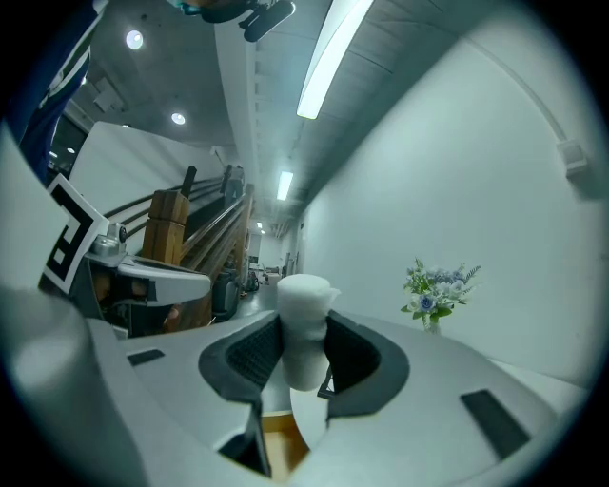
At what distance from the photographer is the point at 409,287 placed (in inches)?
15.08

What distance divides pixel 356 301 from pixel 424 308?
0.777 metres

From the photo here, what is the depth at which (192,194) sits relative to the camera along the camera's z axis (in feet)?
8.086

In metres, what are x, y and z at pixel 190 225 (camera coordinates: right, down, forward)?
(-2.093, -0.291, 2.196)

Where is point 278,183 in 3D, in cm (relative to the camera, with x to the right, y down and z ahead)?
(-56.3, -118.6, 275.1)

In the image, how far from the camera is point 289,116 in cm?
130.6

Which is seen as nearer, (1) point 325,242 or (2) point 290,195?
(1) point 325,242

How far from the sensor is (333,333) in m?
0.091

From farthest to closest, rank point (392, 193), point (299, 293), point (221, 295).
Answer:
point (221, 295)
point (392, 193)
point (299, 293)

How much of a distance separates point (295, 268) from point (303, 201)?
5.177 ft

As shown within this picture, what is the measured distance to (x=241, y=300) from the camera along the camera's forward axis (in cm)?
252.6

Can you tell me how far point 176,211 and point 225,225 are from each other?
96.4cm

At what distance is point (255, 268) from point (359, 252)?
3705mm

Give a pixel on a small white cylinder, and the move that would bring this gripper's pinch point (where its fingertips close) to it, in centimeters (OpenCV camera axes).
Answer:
(304, 322), offset (0.6, 0.4, -1.2)

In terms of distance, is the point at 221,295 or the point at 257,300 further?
the point at 257,300

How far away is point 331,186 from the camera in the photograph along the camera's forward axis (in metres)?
1.780

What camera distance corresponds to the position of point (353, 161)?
1280 millimetres

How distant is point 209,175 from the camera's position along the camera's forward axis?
3.035 m
